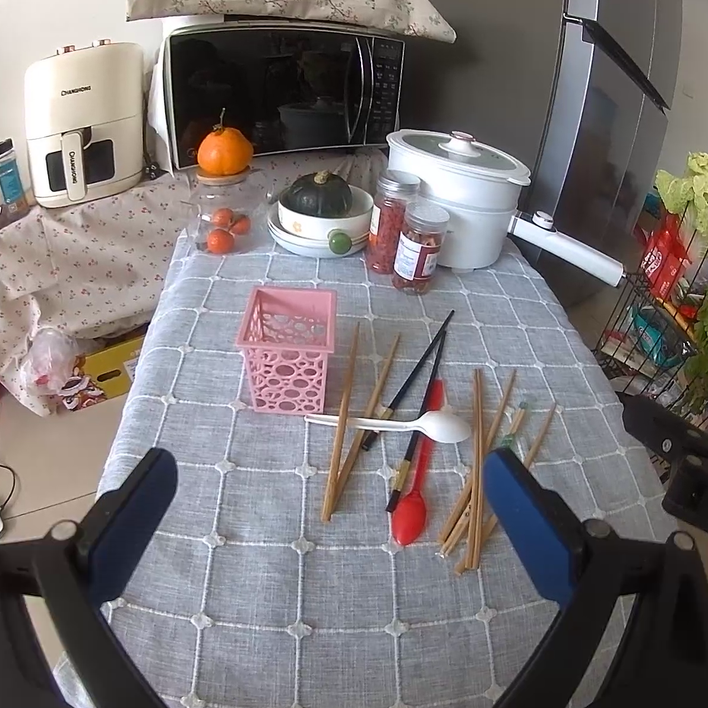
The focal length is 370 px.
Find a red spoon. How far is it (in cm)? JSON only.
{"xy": [419, 480], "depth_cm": 30.1}
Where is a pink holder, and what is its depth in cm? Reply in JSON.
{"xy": [290, 356], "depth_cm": 29.1}
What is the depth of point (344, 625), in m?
0.210
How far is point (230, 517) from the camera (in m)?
0.269
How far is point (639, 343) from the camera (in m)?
0.439
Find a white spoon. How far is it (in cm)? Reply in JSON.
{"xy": [392, 427], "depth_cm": 33.4}
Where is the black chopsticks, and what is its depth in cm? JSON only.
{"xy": [408, 381], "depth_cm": 38.0}
